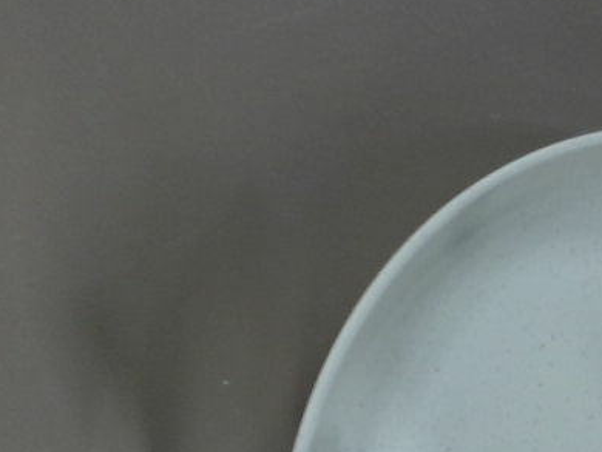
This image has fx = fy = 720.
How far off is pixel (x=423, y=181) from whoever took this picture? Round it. 7 in, roughly.
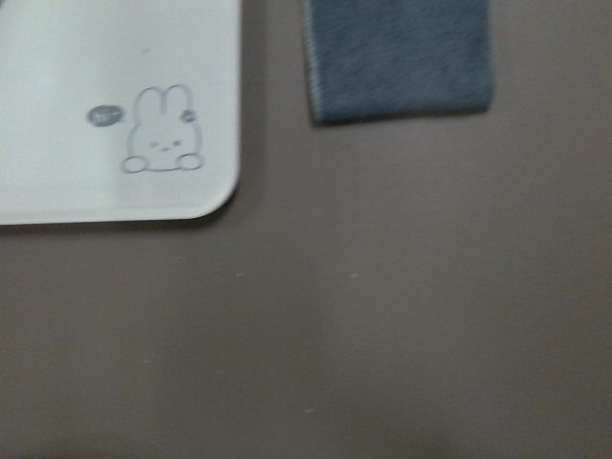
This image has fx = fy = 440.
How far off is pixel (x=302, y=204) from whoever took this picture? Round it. 12 in, roughly.
